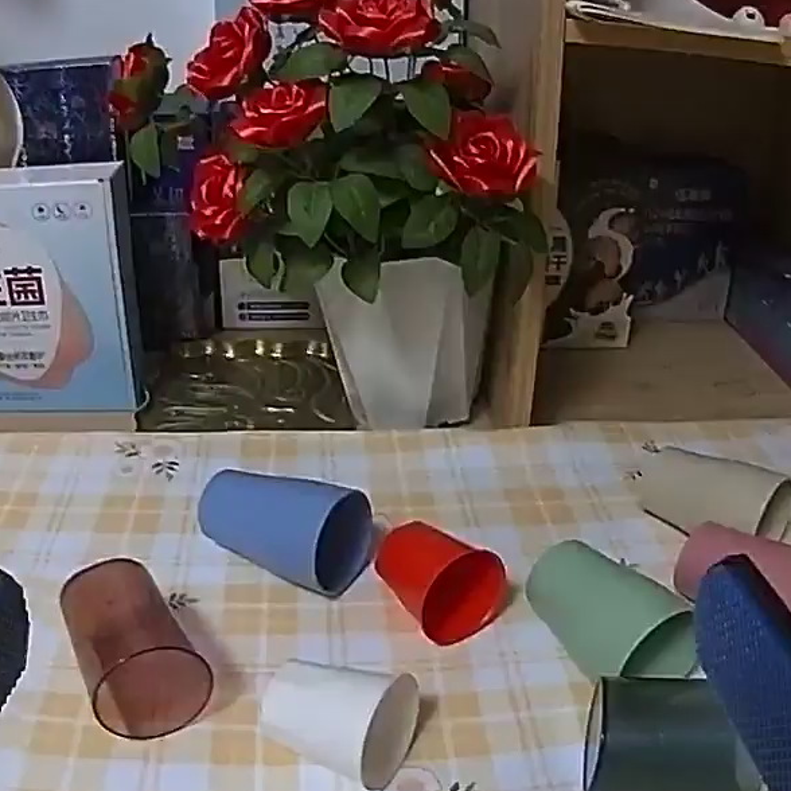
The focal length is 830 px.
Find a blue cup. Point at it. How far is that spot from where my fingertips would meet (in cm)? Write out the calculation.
Where the fingertips would meet: at (355, 543), depth: about 13.1 cm
Blue cup: at (306, 529), depth: about 50.0 cm
Ahead = object depth - fingertip depth = 50.0 - 13.1 = 36.9 cm
Right of the fingertips: about -3.1 cm
Down from the fingertips: about 8.9 cm
Total distance = sqrt(ahead^2 + right^2 + down^2) = sqrt(36.9^2 + (-3.1)^2 + 8.9^2) = 38.1 cm
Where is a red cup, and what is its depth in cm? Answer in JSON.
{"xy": [440, 577], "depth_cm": 46.9}
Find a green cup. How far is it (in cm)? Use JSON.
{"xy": [612, 614], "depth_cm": 42.8}
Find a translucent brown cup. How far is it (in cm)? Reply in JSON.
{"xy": [141, 669], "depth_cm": 39.4}
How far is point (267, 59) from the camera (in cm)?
58.2
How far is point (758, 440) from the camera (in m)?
0.698
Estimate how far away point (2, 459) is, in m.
0.660
